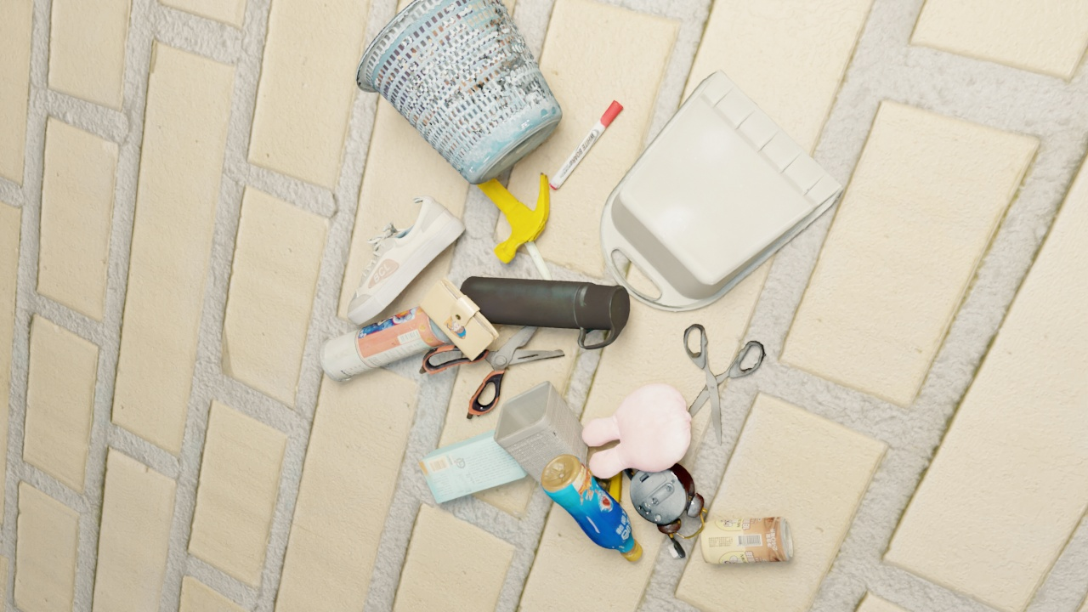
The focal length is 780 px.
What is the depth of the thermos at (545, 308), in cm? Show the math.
Edge pixels: (459, 288), (630, 305)
Real size across the view ≈ 23.6 cm
Size in the image = sqrt((630 - 459)^2 + (305 - 288)^2) = 172 px
Depth = focal length * real size / size in the image = 780 * 23.6 / 172 = 107.0 cm
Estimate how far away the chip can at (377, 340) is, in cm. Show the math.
Edge pixels: (321, 364), (436, 325)
Real size across the view ≈ 18.9 cm
Size in the image = sqrt((436 - 321)^2 + (364 - 325)^2) = 121 px
Depth = focal length * real size / size in the image = 780 * 18.9 / 121 = 121.8 cm
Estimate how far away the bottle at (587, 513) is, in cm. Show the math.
Edge pixels: (548, 462), (640, 557)
Real size across the view ≈ 18.6 cm
Size in the image = sqrt((640 - 548)^2 + (557 - 462)^2) = 132 px
Depth = focal length * real size / size in the image = 780 * 18.6 / 132 = 109.9 cm
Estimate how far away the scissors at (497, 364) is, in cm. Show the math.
Edge pixels: (469, 419), (561, 350)
Real size across the view ≈ 17.1 cm
Size in the image = sqrt((561 - 469)^2 + (419 - 350)^2) = 115 px
Depth = focal length * real size / size in the image = 780 * 17.1 / 115 = 116.0 cm
